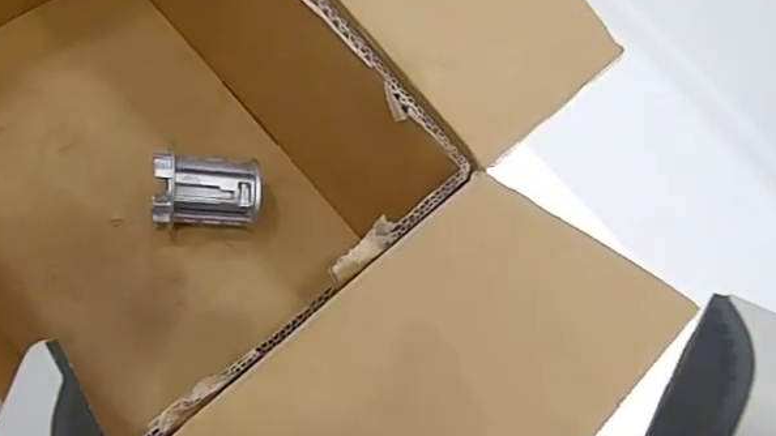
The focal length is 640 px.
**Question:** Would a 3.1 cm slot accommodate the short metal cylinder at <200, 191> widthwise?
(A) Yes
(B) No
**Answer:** B

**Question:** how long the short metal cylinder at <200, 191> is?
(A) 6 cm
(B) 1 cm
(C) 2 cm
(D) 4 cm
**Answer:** A

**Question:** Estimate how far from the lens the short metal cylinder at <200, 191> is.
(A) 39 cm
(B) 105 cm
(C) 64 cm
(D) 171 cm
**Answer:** A

